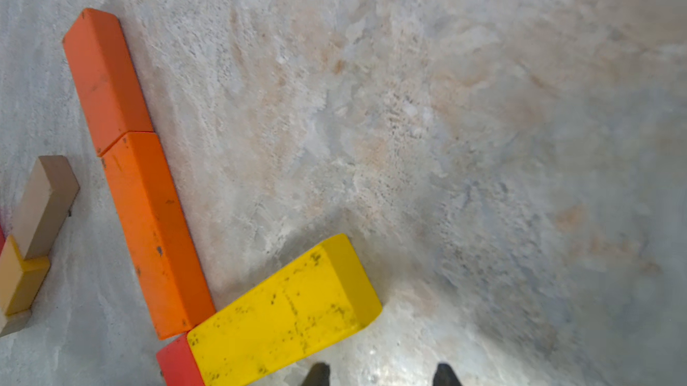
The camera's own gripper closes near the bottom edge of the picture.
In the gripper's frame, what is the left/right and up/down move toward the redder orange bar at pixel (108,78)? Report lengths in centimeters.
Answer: left by 13.0 centimeters; up by 5.7 centimeters
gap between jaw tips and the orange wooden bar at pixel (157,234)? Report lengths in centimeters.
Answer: 12.4 centimeters
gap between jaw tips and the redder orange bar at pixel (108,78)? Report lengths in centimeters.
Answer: 17.5 centimeters
